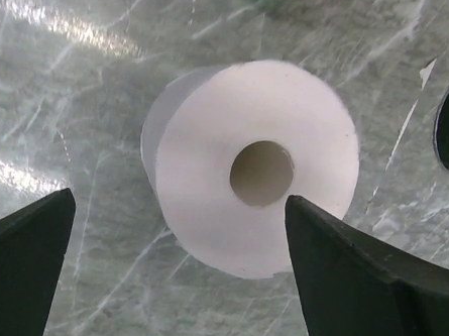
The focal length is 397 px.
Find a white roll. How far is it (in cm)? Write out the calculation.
Location: (250, 168)
Edges: (159, 203), (353, 126)
Span in pixels = √((353 - 159)² + (203 - 126)²) = 209 px
True span ≈ 10.8 cm
Distance from the camera = focal length · true span / span in pixels = 397 · 10.8 / 209 = 20.5 cm
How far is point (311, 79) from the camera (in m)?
0.197
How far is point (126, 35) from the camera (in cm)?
27.3
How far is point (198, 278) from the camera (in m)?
0.320
